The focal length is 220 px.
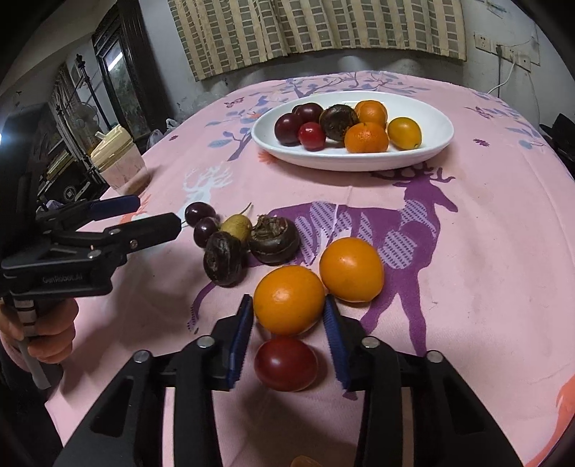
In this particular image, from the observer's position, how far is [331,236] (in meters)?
0.16

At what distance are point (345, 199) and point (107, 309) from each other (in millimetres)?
257

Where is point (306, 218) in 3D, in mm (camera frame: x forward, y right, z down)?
(175, 14, -21)

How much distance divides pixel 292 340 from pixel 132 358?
73 millimetres

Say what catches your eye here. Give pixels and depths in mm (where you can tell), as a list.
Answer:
- white plate (431,143)
- red fruit (285,363): 89 mm
- pink tablecloth (467,258): 117 mm
- yellow fruit (236,226): 163 mm

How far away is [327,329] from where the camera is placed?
10.7 cm

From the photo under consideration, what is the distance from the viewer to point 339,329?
8.8 cm

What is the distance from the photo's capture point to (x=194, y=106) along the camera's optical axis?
100.4cm

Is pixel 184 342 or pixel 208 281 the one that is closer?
pixel 184 342

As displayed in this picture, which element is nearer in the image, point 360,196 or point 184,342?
point 184,342

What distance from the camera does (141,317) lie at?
0.15m

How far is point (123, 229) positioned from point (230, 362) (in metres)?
0.09

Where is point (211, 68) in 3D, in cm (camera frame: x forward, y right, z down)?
(86.5, -42.3, -96.3)

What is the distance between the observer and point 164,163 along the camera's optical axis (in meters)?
0.35

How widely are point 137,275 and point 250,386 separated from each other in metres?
0.16

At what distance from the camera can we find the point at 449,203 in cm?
14.8

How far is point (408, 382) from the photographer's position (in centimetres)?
6.4

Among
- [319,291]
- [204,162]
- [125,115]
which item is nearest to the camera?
[319,291]
